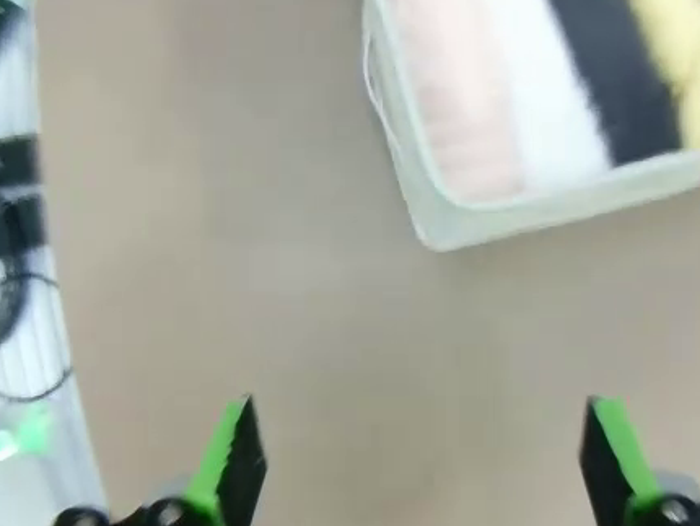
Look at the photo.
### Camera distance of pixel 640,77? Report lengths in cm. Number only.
38

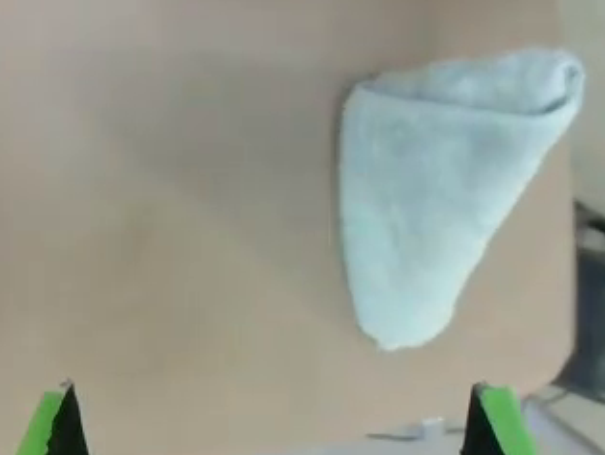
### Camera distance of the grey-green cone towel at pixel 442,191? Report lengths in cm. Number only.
36

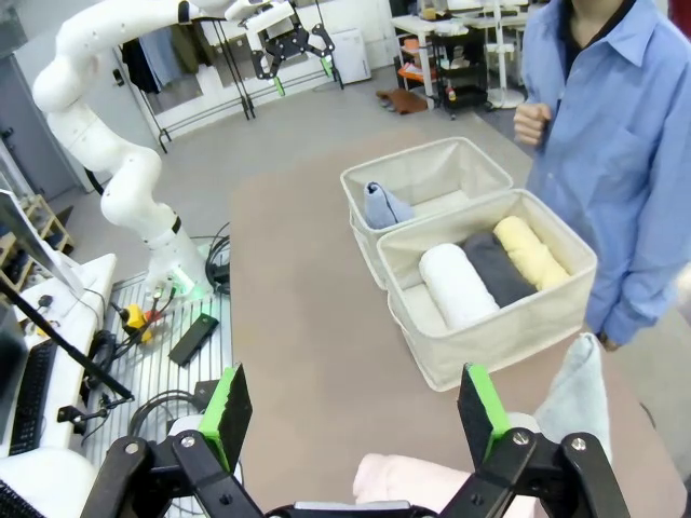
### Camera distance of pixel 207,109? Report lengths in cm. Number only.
398

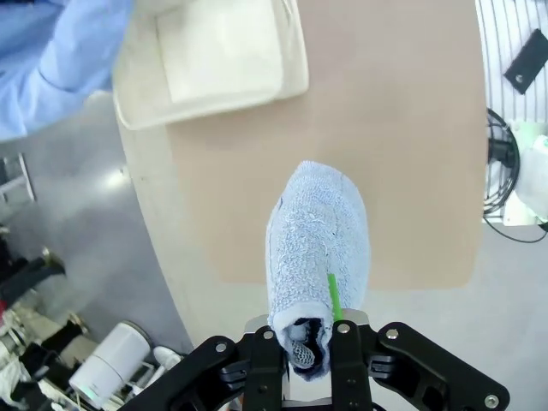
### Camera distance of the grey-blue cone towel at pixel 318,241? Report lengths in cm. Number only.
15

